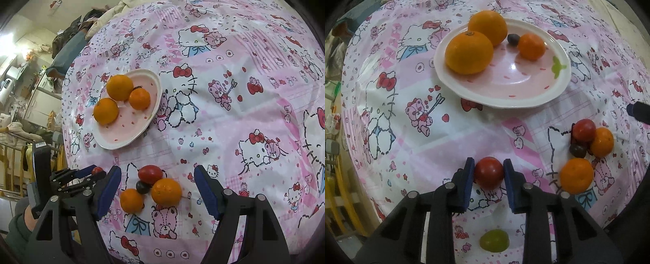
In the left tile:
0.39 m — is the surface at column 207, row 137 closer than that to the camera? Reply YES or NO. YES
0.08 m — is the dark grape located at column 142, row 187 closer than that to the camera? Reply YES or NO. NO
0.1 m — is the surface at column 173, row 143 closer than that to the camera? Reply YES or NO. NO
